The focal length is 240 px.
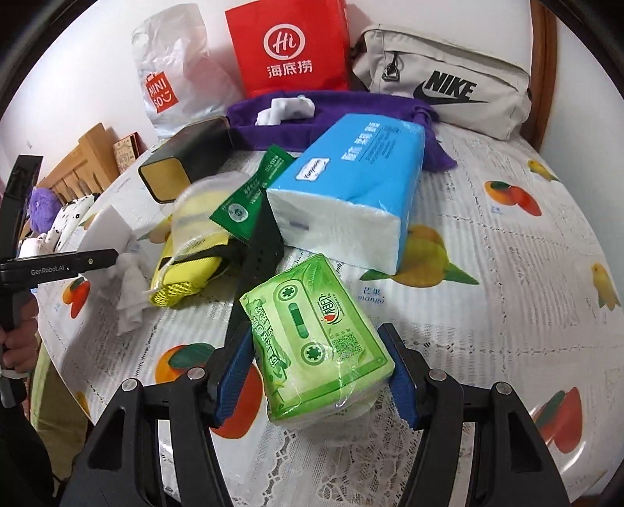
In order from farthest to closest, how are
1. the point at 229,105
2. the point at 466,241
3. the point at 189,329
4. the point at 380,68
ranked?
the point at 229,105 > the point at 380,68 > the point at 466,241 > the point at 189,329

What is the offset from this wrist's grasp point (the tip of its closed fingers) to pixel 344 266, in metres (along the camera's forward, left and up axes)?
(0.041, -0.018, 0.036)

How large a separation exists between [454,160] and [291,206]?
238 millimetres

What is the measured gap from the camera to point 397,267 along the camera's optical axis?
15.6cm

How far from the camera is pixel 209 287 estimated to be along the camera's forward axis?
0.170 metres

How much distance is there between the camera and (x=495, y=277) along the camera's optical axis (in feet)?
0.485

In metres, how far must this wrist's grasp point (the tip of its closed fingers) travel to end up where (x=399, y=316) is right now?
0.052

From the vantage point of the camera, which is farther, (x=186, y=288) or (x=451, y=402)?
(x=186, y=288)

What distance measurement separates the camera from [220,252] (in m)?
0.152

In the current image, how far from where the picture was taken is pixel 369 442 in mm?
98

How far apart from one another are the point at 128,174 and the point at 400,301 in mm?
560

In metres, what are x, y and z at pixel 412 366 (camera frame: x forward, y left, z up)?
(0.079, -0.036, -0.037)

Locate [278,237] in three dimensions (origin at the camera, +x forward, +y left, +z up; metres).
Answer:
(0.177, 0.029, 0.021)

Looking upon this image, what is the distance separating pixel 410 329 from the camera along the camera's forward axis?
136 mm

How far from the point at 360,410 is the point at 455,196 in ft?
0.694

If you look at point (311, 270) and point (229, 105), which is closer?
point (311, 270)

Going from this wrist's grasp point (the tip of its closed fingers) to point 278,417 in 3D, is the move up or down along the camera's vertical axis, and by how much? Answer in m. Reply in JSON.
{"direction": "down", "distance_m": 0.024}

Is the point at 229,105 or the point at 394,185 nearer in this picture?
the point at 394,185

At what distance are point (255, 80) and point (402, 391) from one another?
574 millimetres

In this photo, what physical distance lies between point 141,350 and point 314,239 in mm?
160

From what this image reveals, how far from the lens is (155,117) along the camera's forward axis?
0.402m

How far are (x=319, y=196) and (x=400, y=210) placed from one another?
0.152 feet

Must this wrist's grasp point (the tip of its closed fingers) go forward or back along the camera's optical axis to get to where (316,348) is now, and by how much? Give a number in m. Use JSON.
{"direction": "back", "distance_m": 0.035}

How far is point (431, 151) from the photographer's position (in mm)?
227

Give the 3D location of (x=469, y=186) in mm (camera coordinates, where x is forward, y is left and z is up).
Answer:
(216, -167, 87)

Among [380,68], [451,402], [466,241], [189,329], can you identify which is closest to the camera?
[451,402]

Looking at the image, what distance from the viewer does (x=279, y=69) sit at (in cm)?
36.7
